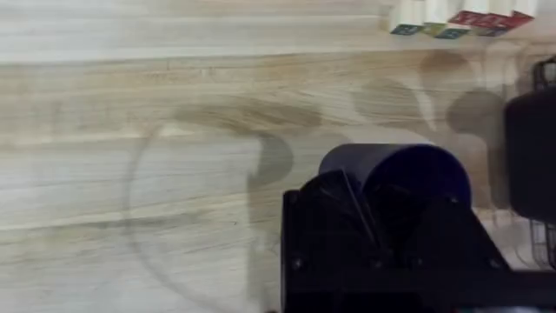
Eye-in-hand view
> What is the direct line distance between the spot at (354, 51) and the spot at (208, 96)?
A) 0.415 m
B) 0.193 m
B
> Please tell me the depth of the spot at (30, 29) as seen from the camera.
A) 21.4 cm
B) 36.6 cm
B
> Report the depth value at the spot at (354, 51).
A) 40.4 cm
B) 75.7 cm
A
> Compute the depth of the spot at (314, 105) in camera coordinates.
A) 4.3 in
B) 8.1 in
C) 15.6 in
C
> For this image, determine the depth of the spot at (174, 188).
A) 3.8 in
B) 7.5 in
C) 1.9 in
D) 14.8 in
D
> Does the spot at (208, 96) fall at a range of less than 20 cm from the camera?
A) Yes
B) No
B
